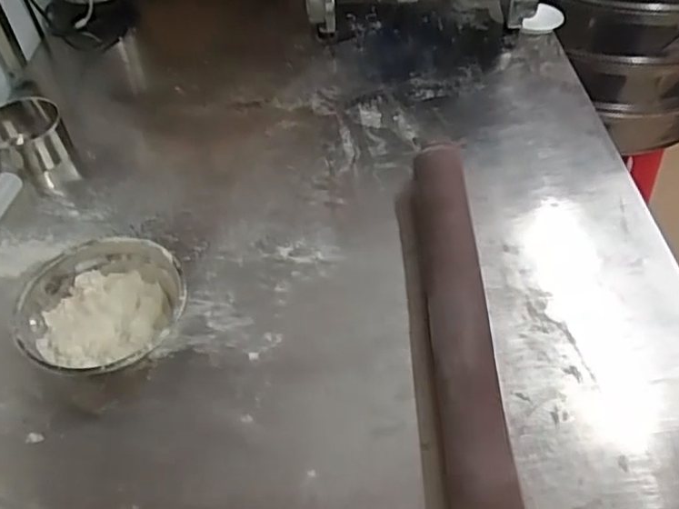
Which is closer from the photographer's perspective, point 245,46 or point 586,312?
point 586,312

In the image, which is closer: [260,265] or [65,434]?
[65,434]

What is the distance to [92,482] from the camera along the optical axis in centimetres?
49.1

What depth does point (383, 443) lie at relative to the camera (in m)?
0.51

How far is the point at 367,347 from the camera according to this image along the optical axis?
56.7cm

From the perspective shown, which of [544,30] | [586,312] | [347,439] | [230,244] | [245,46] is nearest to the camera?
[347,439]

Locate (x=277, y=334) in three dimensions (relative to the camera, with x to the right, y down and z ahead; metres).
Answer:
(-0.058, 0.076, 0.578)

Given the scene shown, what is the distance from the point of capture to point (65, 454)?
1.657ft

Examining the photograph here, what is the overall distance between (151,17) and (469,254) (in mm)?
710

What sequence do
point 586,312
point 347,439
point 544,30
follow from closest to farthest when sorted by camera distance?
point 347,439 < point 586,312 < point 544,30

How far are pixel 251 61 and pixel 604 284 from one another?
68.0 centimetres

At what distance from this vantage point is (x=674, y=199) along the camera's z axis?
192.9 centimetres

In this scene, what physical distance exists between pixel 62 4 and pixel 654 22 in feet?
3.11

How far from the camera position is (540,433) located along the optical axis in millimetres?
509

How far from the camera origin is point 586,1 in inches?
39.24

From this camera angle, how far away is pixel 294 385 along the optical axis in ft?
1.78

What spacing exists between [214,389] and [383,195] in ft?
0.97

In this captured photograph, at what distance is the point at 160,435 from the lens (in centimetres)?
51.6

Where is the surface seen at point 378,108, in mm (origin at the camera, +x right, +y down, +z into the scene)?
(51, -191, 802)

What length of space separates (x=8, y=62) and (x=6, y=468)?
57.6cm

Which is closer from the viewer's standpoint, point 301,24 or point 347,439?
point 347,439

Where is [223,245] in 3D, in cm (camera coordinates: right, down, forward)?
(-12.4, -0.9, 65.4)

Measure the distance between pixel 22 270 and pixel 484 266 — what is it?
1.558ft
